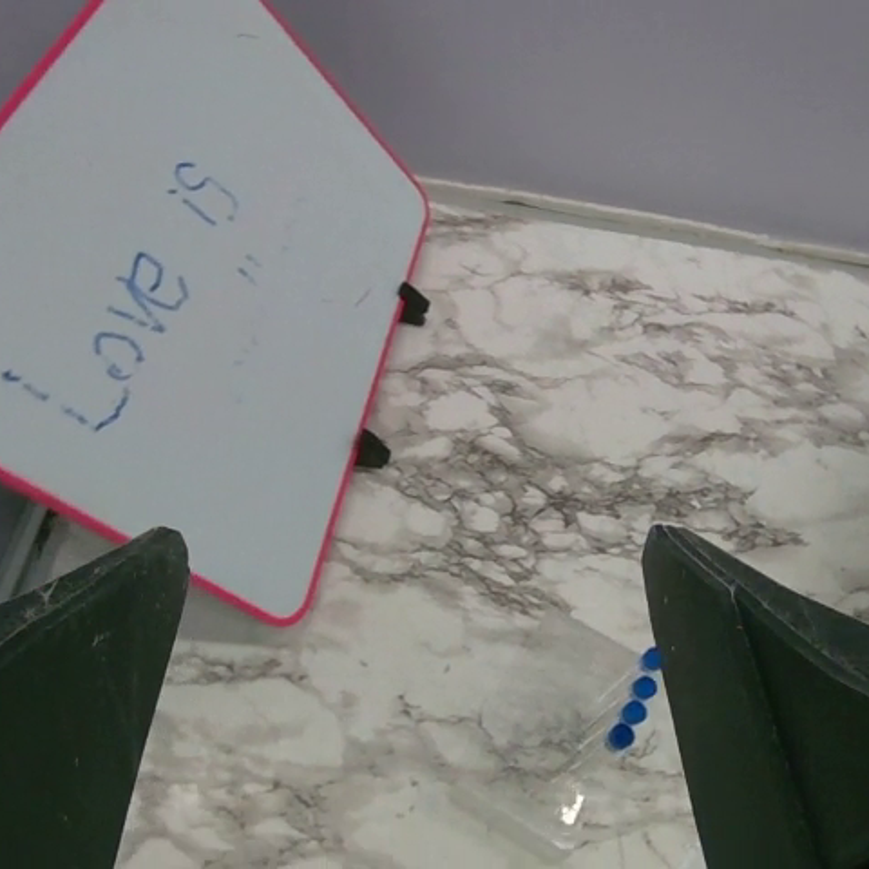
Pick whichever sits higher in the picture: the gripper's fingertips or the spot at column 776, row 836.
In the picture, the gripper's fingertips appear higher than the spot at column 776, row 836.
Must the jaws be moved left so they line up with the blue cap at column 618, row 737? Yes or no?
no
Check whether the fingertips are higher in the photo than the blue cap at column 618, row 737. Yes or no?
Yes.
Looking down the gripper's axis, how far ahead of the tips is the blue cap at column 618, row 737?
7.2 cm from the fingertips.
